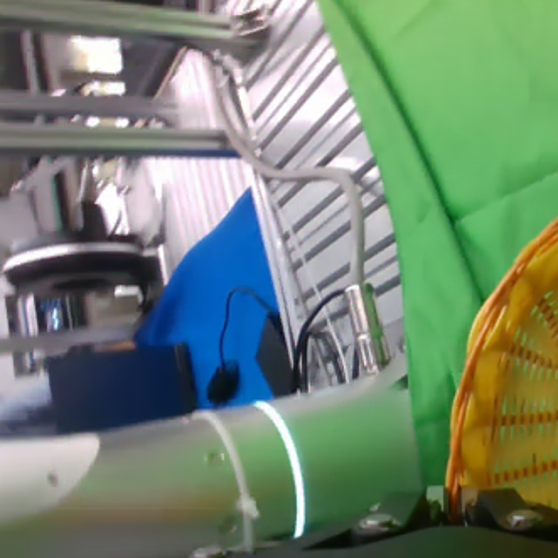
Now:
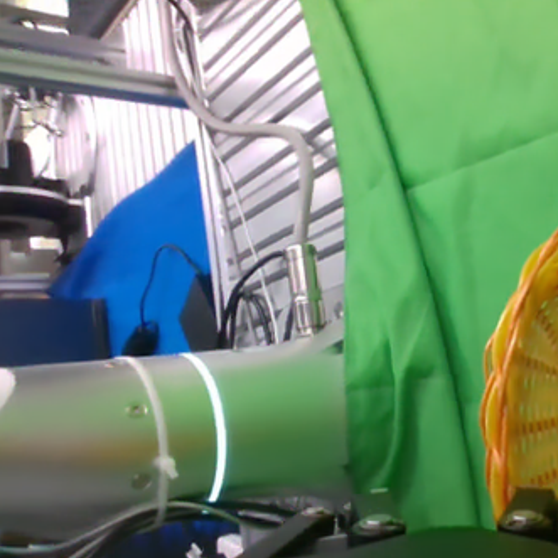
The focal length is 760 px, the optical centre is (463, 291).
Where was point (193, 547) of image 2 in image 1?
out of view
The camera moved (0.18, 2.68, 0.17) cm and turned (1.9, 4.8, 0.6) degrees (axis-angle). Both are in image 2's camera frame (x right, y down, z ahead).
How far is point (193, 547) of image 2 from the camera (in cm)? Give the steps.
Match in image 1: out of view, so can't triangulate
Estimated depth ≈ 107.9 cm
